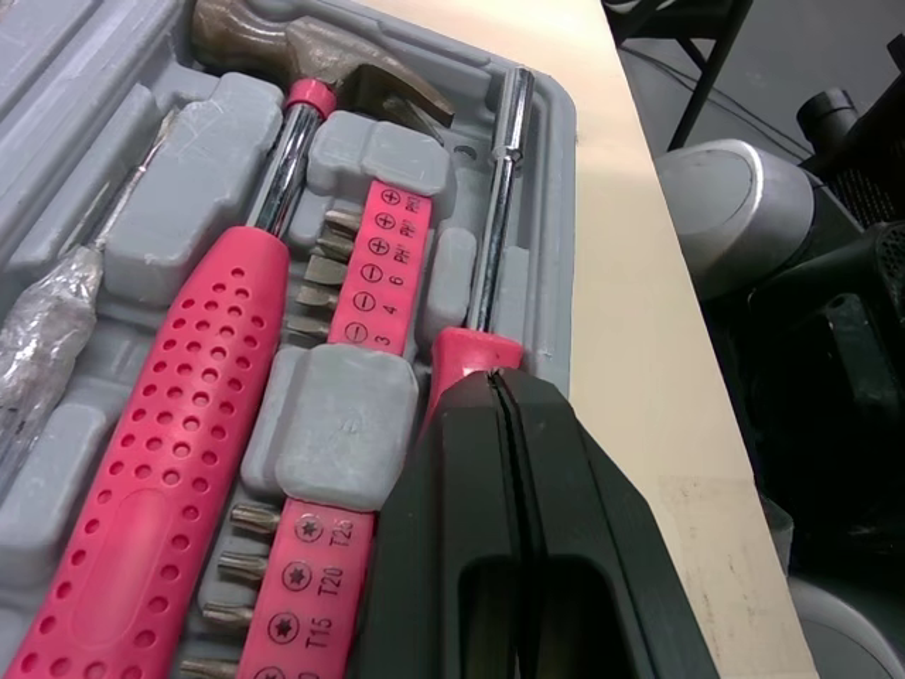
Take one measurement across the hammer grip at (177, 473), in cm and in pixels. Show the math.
Actual size ≈ 2.1 cm
Opposite edges: (110, 443), (227, 496)
Apparent size = √((227 − 110)² + (496 − 443)²) = 128 px
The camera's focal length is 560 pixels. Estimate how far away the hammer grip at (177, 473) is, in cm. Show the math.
Depth = focal length × actual size ÷ apparent size = 560 × 2.1 ÷ 128 = 9.2 cm
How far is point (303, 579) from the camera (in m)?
0.09
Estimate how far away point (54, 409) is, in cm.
9.8
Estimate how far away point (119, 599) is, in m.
0.08
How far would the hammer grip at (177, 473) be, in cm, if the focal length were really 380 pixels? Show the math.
Depth = focal length × actual size ÷ apparent size = 380 × 2.1 ÷ 128 = 6.2 cm
